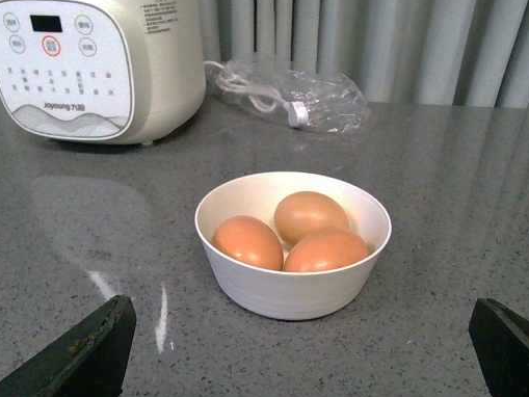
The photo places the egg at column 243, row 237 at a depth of 241 millimetres.
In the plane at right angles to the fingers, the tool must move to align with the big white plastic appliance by 162 millimetres left and 20 millimetres up.
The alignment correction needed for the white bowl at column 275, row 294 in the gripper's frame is 1 millimetre left and 74 millimetres down.
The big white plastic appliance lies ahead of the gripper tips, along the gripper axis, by 324 millimetres.
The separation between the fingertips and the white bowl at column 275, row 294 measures 118 millimetres.
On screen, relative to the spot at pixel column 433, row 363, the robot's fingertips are higher.
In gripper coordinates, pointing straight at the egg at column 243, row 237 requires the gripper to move down.
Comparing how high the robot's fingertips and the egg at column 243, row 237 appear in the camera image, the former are lower.
